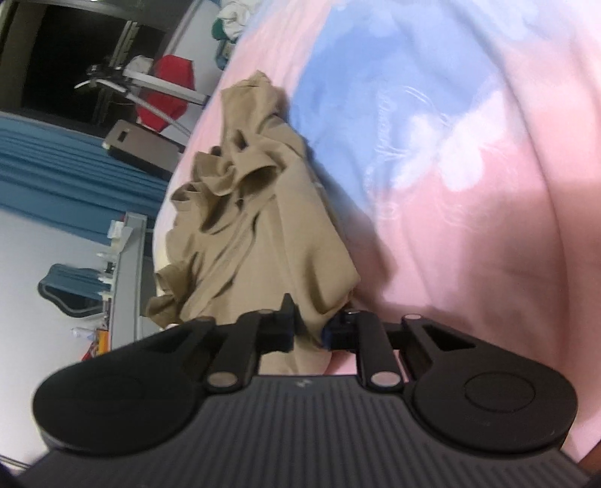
Question: What's the depth of the chair near column 71, row 289 in this frame?
Answer: 53.5 in

Question: What's the depth of the point at column 453, row 75 in this frame?
Answer: 5.0 in

Question: What's the depth of the point at column 351, row 25 in this frame?
Answer: 8.8 in

Question: What's the depth of the bedspread near column 470, row 150 in this frame?
Answer: 4.5 in

Question: What's the depth of the desk near column 128, row 270 in this frame?
Answer: 53.0 in

Question: What's the depth of the point at column 440, row 234 in this frame?
Answer: 4.8 in

